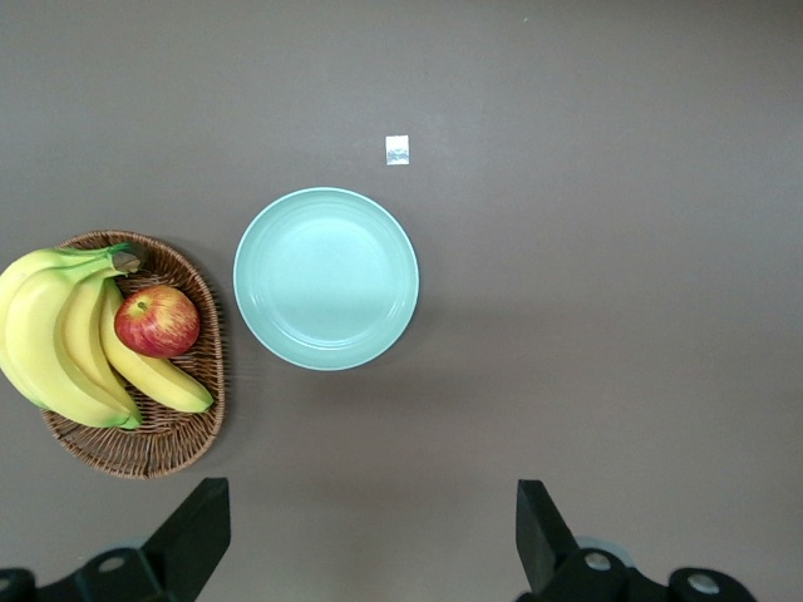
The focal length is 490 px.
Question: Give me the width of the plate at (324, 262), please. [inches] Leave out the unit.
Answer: 7.8

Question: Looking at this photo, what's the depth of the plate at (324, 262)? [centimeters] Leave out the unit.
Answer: 53.5

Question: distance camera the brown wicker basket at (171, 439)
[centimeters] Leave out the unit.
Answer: 55.9

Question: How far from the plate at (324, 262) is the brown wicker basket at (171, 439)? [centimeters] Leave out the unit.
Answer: 27.3

